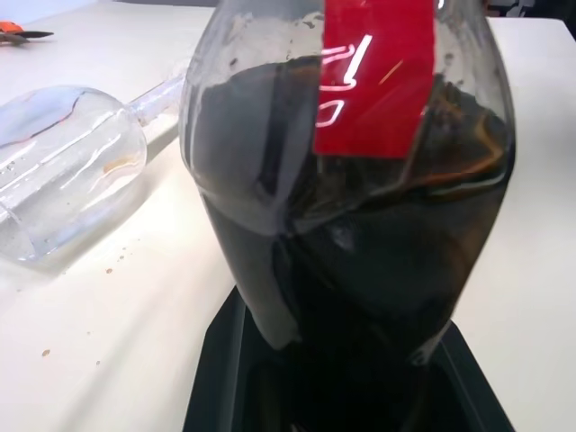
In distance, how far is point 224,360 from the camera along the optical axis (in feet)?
0.202

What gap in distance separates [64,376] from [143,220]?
9.0 centimetres

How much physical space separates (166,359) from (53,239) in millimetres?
89

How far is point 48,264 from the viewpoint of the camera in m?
0.180

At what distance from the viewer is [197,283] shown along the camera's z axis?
168mm

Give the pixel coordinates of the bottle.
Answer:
(361,217)

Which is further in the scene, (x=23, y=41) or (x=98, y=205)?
(x=23, y=41)

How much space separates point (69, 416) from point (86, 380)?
0.50 inches

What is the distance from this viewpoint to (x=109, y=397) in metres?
0.129

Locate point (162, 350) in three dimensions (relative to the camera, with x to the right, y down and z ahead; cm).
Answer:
(-5.1, 5.4, 14.3)

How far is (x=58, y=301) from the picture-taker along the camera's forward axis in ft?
0.533

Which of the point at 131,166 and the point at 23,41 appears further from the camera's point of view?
the point at 23,41

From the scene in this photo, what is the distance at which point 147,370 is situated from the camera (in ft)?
0.448

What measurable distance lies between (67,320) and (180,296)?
49 millimetres

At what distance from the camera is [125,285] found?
168 mm

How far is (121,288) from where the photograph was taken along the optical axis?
0.167 m

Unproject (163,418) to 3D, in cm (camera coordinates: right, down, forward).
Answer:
(-4.4, 7.1, 12.4)

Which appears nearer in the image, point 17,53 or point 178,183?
point 178,183
